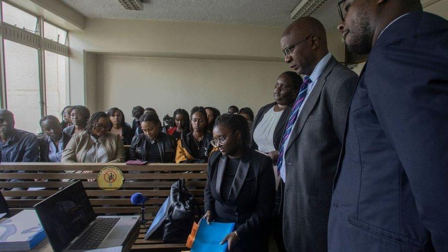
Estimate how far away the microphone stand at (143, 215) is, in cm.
190.8
